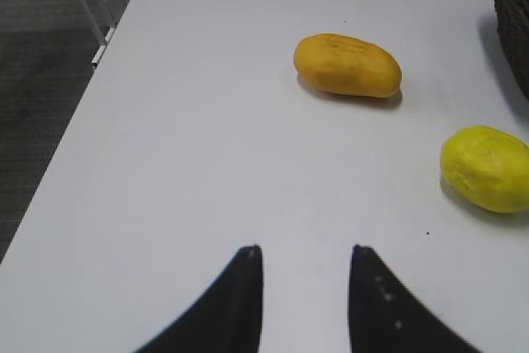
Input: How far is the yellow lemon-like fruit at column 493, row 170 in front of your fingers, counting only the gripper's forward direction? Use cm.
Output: 20.6 cm
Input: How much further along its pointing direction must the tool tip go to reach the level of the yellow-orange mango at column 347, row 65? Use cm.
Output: 32.6 cm
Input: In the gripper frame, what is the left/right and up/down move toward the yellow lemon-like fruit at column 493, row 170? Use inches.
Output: right by 5.5 in; down by 2.0 in
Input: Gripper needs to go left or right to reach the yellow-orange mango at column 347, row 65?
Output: right
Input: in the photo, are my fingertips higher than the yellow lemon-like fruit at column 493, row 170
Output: no
